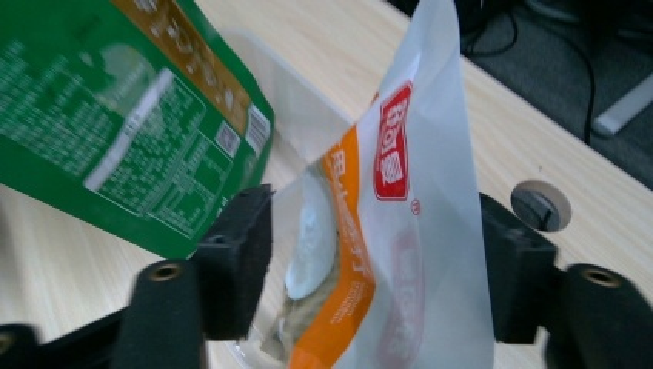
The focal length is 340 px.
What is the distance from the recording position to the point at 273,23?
0.418 metres

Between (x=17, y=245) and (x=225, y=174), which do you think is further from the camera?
(x=17, y=245)

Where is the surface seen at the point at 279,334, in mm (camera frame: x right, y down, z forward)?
(-34, 109, 242)

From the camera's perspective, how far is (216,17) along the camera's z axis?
0.431 metres

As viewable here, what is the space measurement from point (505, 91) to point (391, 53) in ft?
0.423

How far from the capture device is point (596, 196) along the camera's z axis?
0.286 m

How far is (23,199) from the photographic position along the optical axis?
1.034 feet

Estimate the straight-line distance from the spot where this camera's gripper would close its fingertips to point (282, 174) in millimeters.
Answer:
205

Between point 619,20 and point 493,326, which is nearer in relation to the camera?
point 493,326

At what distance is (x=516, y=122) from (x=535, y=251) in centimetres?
30.4

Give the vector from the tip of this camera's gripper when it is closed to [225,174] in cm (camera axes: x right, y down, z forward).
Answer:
(-7.7, -1.3, 11.6)

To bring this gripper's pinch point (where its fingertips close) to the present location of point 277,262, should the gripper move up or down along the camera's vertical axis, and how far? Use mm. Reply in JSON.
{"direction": "down", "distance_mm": 57}

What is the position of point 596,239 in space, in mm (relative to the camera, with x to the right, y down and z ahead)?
(219, 44, 268)

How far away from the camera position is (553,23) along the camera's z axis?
1.332 meters

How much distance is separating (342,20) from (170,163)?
0.314 meters

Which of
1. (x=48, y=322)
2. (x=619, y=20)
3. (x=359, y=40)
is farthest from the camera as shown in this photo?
(x=619, y=20)

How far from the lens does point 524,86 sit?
3.918 feet

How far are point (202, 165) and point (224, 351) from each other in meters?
0.139

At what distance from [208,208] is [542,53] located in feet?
4.831

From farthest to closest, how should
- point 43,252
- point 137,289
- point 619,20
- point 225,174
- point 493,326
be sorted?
1. point 619,20
2. point 43,252
3. point 225,174
4. point 493,326
5. point 137,289

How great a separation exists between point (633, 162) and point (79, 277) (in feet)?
4.576

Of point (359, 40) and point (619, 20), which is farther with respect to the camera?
point (619, 20)

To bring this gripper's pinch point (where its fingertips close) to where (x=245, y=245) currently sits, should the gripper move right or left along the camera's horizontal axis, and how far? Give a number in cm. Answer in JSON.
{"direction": "left", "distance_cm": 2.6}

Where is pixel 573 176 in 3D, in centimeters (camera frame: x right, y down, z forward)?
(22.1, -0.7, 29.6)

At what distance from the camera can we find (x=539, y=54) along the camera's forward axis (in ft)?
4.131

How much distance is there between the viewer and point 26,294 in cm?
27.2

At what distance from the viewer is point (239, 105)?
0.759ft
